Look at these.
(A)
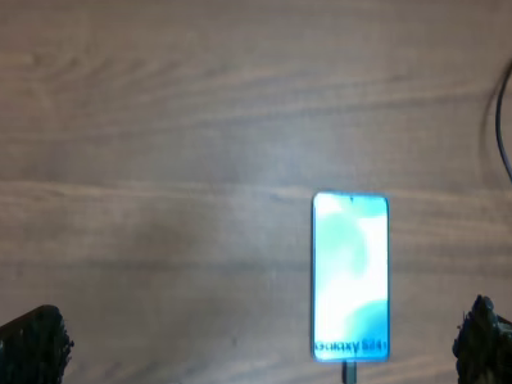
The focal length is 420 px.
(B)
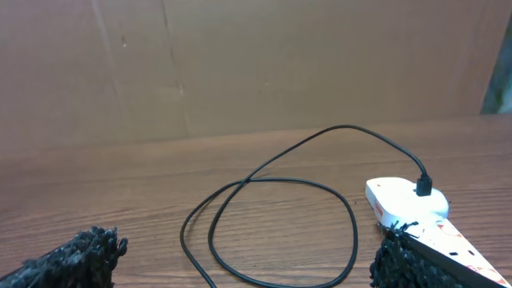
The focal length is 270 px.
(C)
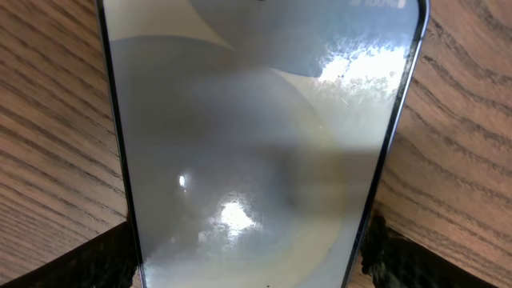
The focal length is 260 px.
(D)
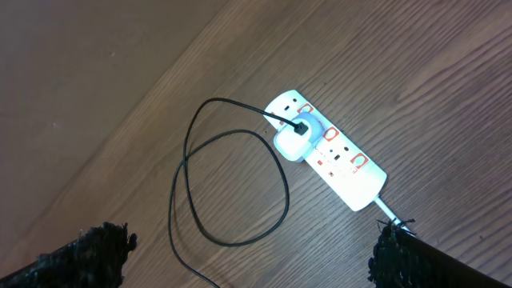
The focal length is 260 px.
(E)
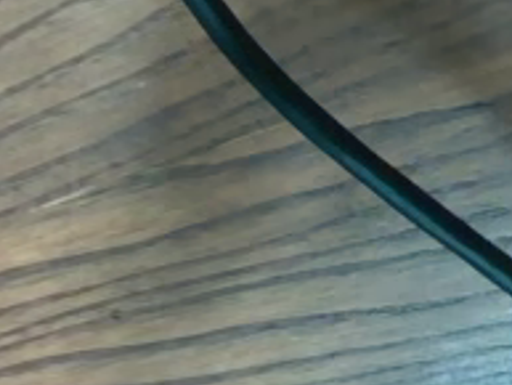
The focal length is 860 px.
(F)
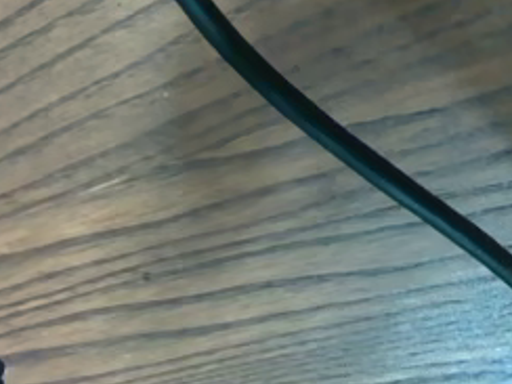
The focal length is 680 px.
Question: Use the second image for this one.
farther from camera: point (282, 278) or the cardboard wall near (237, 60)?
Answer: cardboard wall near (237, 60)

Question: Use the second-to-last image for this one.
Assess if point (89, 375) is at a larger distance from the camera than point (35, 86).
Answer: yes

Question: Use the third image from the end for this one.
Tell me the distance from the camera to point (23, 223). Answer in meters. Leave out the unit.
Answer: 0.66

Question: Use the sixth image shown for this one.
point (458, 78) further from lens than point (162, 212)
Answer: no

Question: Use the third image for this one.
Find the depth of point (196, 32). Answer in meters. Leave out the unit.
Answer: 0.07

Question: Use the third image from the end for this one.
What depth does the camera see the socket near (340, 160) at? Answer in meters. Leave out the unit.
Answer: 0.36

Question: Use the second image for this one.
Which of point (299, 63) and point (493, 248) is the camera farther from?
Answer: point (299, 63)

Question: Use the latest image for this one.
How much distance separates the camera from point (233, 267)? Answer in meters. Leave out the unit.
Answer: 0.17

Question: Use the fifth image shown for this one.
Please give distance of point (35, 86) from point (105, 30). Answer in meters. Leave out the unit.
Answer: 0.02

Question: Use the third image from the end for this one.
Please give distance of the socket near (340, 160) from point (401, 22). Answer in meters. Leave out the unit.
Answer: 0.23

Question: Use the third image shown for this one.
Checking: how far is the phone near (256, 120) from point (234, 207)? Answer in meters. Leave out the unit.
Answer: 0.03

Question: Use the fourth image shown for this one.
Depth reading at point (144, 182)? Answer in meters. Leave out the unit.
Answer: 0.54

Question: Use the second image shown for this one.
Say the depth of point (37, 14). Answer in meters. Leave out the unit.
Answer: 0.54

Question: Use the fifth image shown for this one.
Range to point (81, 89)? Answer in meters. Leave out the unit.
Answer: 0.16

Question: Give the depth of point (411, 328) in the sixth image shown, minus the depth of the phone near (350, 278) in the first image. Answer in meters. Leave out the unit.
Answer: -0.23

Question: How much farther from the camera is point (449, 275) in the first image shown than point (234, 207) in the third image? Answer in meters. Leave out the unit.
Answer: 0.33

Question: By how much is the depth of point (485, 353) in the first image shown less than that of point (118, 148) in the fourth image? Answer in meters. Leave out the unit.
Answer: 0.51

